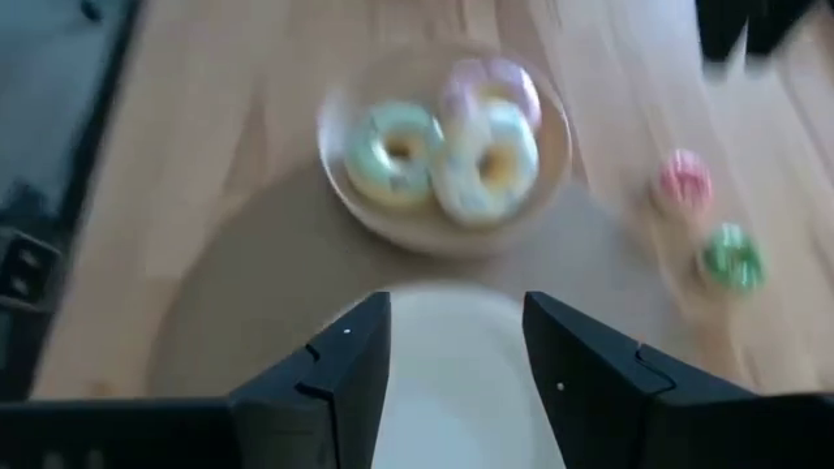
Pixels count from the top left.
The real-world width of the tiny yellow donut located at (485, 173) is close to 8.1 centimeters.
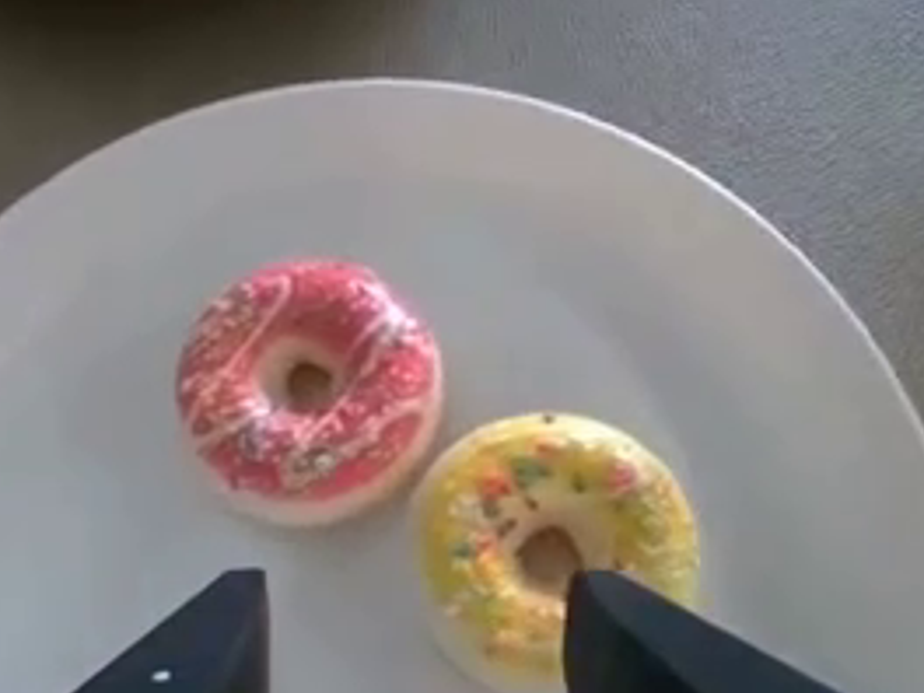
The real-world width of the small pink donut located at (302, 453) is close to 4.6 centimeters.
